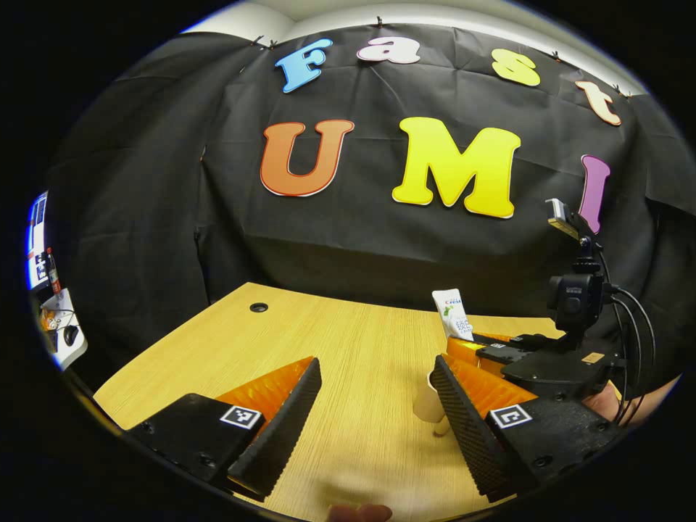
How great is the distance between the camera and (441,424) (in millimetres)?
220

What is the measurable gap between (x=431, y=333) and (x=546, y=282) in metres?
0.430

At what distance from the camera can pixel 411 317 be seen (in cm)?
58.0

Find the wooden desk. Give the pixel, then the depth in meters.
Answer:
[326,348], 0.433 meters

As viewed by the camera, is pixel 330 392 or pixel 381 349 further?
pixel 381 349

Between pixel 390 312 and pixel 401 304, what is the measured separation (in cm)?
6.9

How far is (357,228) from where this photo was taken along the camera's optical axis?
616 mm

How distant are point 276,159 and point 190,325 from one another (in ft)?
1.828

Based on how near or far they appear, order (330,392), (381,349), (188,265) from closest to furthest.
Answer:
(330,392) → (381,349) → (188,265)

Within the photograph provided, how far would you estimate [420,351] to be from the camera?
43.1 cm

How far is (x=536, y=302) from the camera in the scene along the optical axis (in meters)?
0.544

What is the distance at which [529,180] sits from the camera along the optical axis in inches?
17.90

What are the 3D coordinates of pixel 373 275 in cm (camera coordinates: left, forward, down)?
(-6.9, 64.1, 4.5)

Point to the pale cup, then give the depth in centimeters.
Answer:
[425,405], 24.8 centimeters

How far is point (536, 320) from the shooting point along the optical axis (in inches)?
21.49

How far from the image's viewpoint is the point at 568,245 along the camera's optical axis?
18.24 inches

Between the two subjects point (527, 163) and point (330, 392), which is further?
point (527, 163)

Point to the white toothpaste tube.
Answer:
(452,316)

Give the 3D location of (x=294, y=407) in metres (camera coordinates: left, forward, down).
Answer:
(0.028, 0.087, 0.077)

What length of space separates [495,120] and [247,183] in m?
0.757
